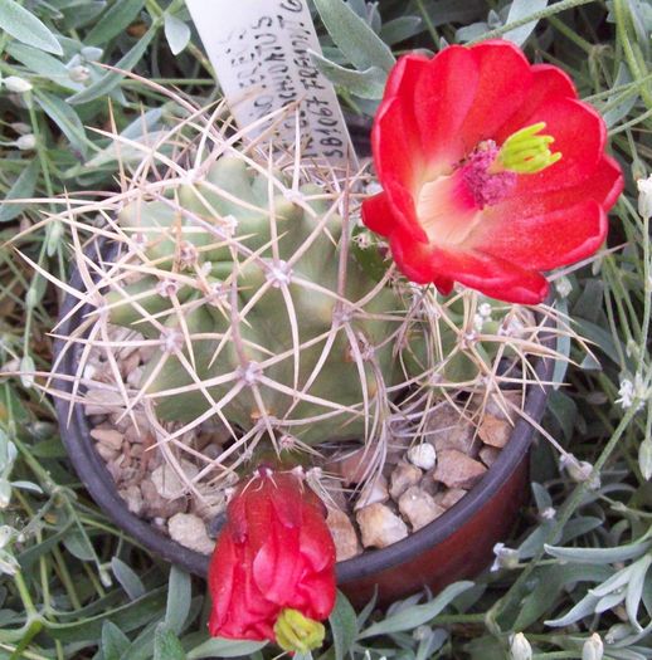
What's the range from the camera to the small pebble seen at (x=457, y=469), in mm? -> 335 millimetres
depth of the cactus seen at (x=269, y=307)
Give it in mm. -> 292 millimetres
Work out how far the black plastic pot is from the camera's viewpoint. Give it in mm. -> 325 millimetres
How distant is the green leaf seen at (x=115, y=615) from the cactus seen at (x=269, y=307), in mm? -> 94 millimetres
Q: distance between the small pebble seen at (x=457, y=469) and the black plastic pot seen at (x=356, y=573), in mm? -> 31 millimetres
